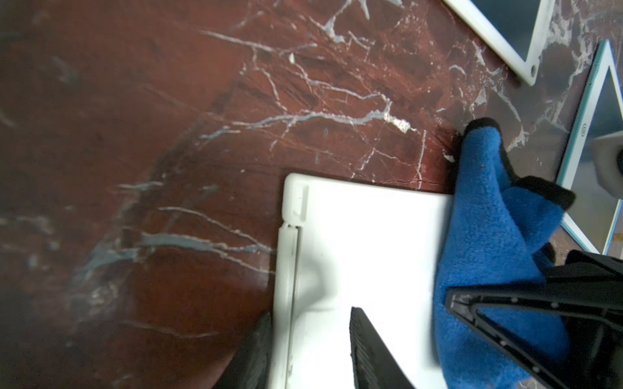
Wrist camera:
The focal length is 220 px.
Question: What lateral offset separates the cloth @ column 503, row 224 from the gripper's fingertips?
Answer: Roughly 10.4 cm right.

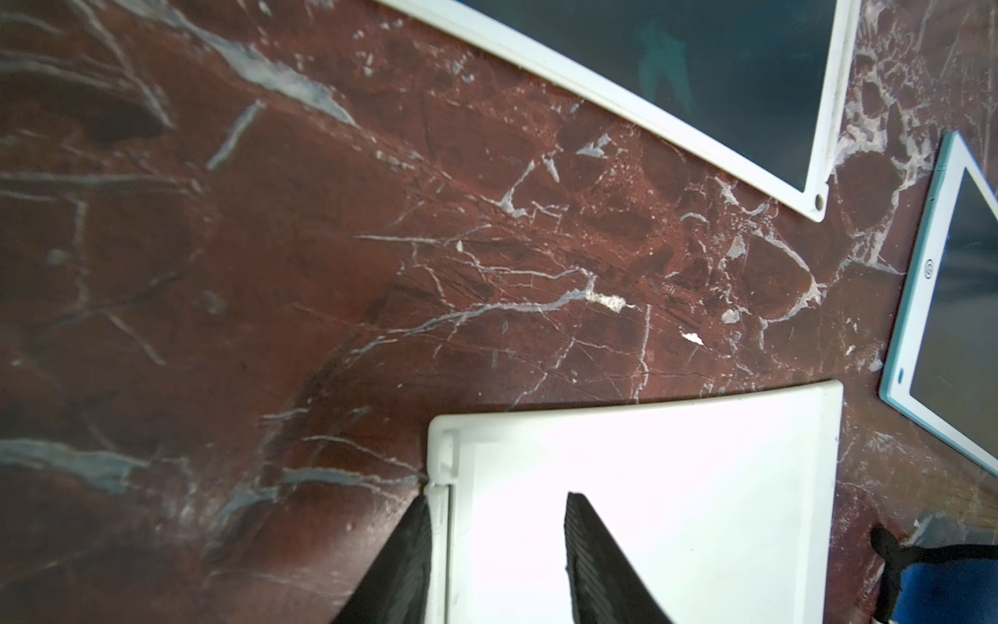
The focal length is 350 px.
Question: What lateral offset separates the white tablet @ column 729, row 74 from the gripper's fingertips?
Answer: Roughly 10.4 cm right.

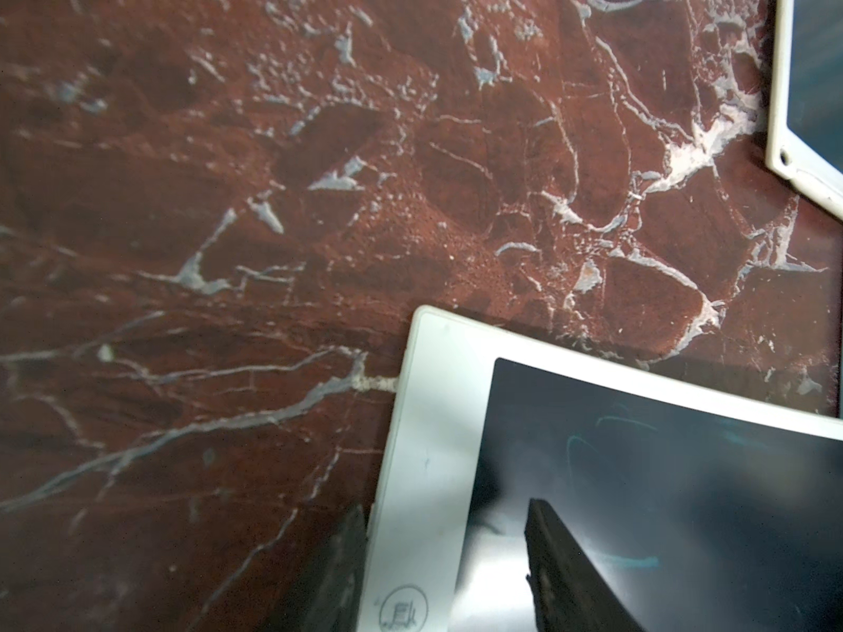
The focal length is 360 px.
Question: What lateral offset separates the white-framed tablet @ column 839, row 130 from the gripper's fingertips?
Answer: Roughly 21.6 cm right.

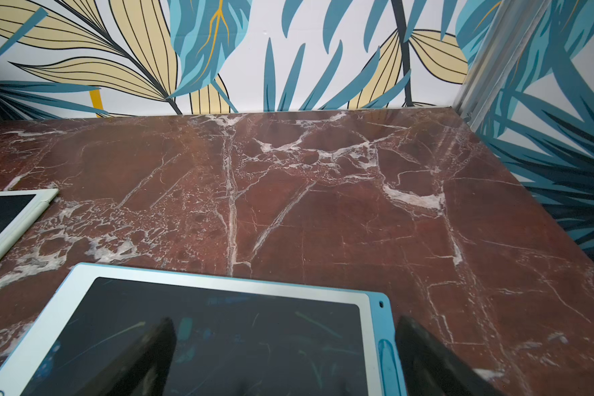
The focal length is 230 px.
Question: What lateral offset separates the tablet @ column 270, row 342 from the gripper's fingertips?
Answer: Roughly 1.1 cm left.

